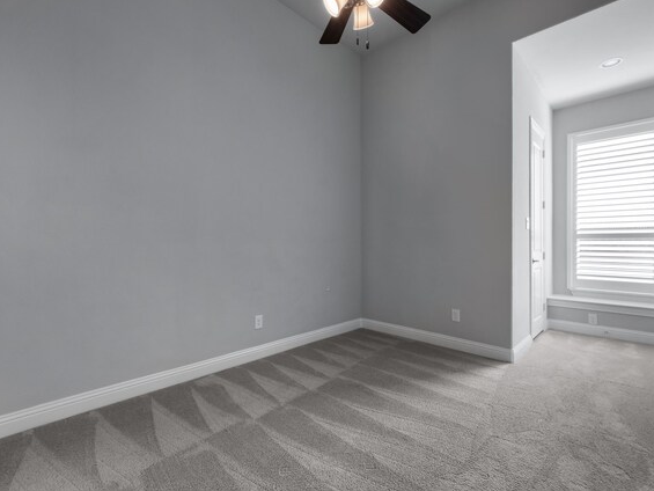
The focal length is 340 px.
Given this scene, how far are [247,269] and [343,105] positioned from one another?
2.23m

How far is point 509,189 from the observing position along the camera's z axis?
295 cm

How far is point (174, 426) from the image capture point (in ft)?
6.74

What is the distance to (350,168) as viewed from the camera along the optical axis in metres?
4.05

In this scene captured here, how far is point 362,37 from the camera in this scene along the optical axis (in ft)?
12.3

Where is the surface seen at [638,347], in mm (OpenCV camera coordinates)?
(3153, 1037, 3300)

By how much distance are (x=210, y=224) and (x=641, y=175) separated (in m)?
4.56

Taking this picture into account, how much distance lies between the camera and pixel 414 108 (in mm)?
3638

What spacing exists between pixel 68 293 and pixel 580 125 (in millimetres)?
5422

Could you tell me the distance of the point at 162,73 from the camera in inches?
101

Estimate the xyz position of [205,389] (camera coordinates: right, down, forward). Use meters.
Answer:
(-0.89, 1.06, 2.54)

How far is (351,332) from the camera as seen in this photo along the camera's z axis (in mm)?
3936

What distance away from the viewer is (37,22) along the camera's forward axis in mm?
2078

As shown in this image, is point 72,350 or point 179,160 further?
point 179,160

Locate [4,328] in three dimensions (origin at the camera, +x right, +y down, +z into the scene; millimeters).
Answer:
(-1820, 468, 2005)

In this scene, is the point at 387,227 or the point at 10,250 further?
the point at 387,227

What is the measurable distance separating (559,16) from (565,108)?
1974 millimetres

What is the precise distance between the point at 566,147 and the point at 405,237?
250 cm

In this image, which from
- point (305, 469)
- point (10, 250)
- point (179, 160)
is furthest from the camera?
point (179, 160)

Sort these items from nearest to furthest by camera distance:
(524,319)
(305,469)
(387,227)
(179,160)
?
(305,469) < (179,160) < (524,319) < (387,227)

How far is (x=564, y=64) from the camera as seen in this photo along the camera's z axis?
3.23 m

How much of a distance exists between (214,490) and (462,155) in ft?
10.4
